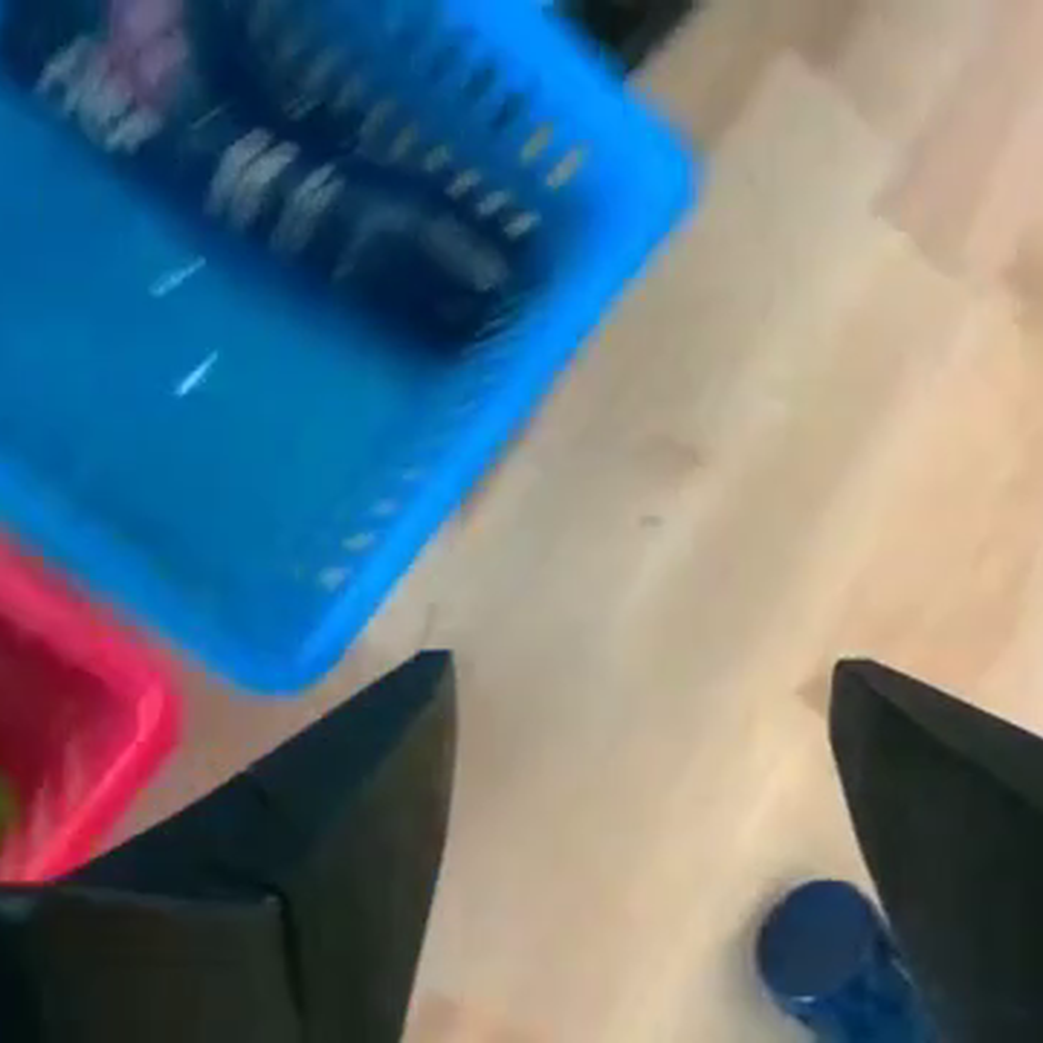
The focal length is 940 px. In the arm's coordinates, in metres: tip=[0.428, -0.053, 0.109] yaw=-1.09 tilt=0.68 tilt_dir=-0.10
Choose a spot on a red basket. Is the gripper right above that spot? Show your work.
Red basket: pixel (53, 690)
Spot straight below the gripper: (438, 708)
Offset right in the image ≈ -0.068 m
Offset up in the image ≈ 0.003 m
Image right, in the arm's axes = (cos(yaw), sin(yaw)) = (cos(-1.09), sin(-1.09)) = (0.462, -0.887)
Image up, in the arm's axes = (-sin(yaw), cos(yaw)) = (0.887, 0.462)
Move = offset right × image right + offset up × image up = -0.068 × (0.462, -0.887) + 0.003 × (0.887, 0.462) = (-0.029, 0.062) m
New position = tip + move = (0.428, -0.053) + (-0.029, 0.062) = (0.399, 0.009) m
Distance to move = √((-0.029)² + 0.062²) = 0.068 m
Lined up (within 0.02 m)? 0.068 ≥ 0.02, so no
